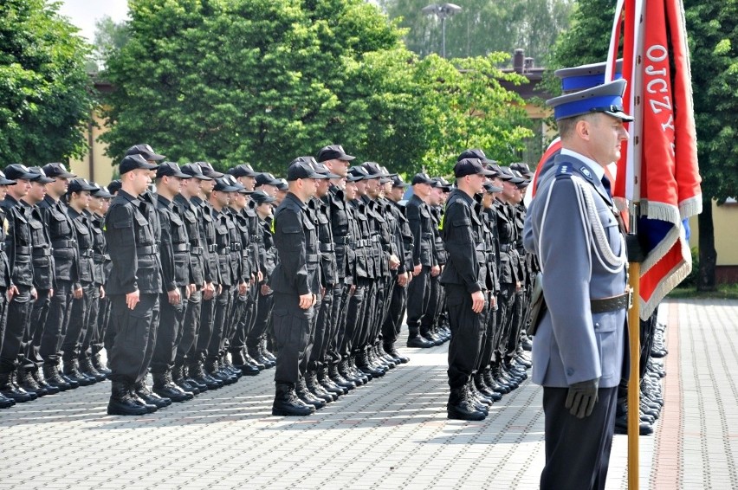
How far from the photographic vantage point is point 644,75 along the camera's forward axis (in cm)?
682

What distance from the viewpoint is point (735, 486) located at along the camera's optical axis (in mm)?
7668

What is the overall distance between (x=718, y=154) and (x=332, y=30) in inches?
515

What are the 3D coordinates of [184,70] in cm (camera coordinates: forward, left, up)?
(3709, 536, 506)

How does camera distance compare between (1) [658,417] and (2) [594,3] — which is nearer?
(1) [658,417]

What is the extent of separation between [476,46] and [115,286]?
2343 inches

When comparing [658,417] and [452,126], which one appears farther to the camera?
[452,126]

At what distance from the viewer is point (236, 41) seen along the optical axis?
36.9m

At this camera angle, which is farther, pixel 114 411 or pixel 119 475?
pixel 114 411

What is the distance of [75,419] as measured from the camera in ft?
34.8

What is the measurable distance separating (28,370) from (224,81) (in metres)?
25.8

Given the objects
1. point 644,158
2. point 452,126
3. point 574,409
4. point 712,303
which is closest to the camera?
point 574,409

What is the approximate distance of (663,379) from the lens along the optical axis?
13242mm

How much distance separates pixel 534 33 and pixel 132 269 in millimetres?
60115

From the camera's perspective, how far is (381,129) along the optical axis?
36.6m

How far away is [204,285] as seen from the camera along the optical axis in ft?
41.5

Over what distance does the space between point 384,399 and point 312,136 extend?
25051 millimetres

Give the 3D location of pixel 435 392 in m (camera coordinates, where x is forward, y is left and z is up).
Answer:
(12.30, -0.64, -1.42)

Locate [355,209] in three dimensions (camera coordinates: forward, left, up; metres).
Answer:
(13.20, 0.14, 0.37)

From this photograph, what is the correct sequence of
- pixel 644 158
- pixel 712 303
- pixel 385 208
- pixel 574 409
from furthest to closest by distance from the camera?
pixel 712 303
pixel 385 208
pixel 644 158
pixel 574 409

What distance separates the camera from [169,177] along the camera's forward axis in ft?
39.4

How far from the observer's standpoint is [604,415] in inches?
201

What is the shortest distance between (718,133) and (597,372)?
2544 centimetres
